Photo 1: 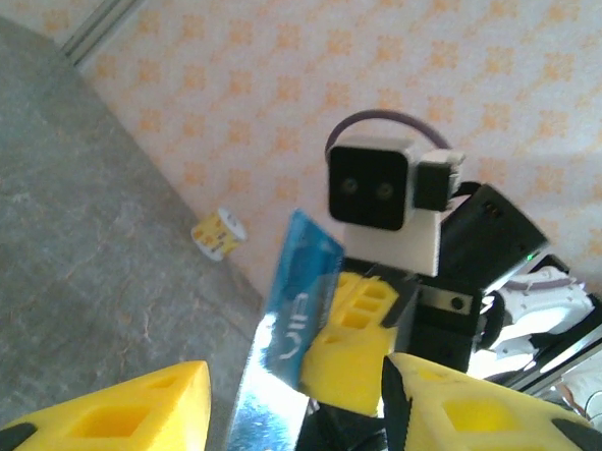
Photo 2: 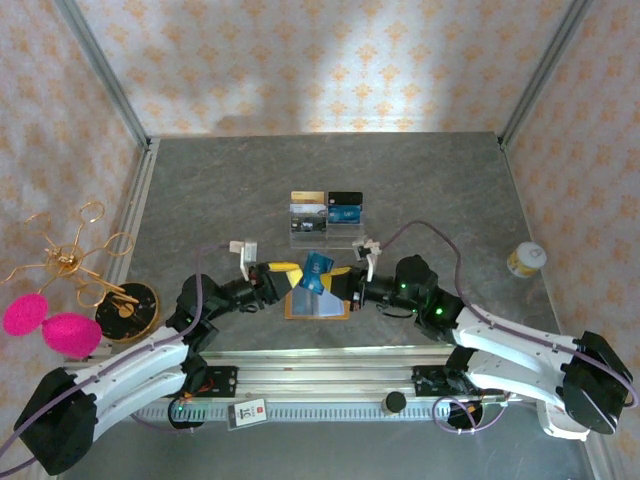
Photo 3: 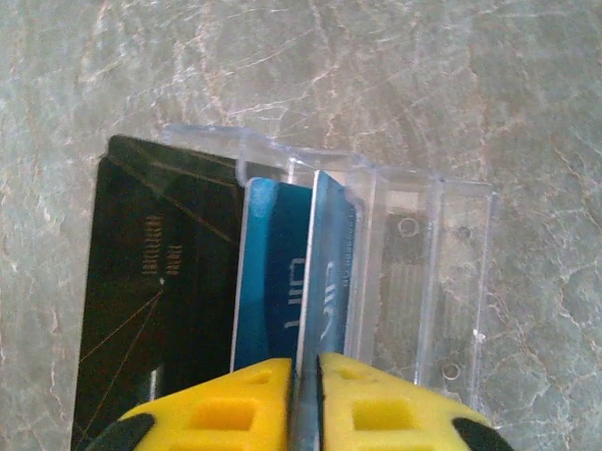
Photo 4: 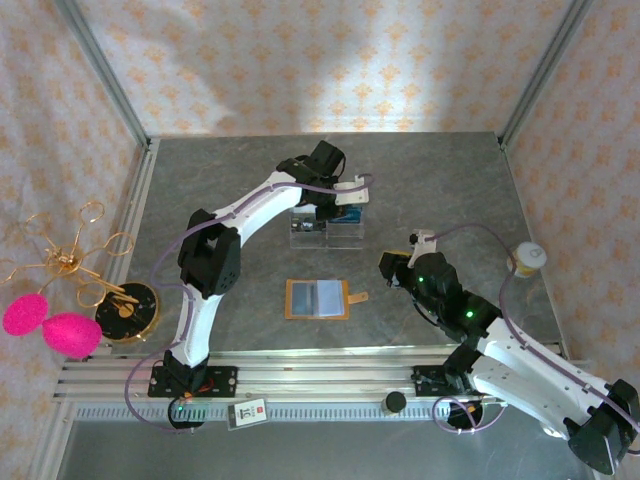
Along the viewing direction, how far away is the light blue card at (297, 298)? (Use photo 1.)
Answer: The depth is 13.0 cm.
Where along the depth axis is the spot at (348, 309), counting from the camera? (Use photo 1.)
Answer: I'd estimate 15.9 cm.
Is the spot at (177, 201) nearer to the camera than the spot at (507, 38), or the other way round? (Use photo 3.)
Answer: The spot at (177, 201) is nearer.
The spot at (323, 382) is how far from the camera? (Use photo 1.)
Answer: It's 13.5 cm away.
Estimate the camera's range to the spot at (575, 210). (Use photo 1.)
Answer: Looks like 70.1 cm.
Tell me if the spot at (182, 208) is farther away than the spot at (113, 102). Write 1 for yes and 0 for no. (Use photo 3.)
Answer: 0
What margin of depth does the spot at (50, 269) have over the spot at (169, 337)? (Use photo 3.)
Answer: Roughly 12.6 cm farther from the camera.
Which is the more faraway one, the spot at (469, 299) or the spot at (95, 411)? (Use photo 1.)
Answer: The spot at (469, 299) is further away.
